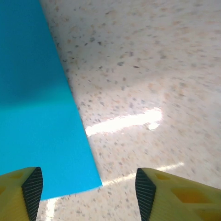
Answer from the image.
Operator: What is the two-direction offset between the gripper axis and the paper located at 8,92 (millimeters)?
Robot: left by 58 / up by 26
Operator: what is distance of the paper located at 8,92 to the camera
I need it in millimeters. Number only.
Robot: 129
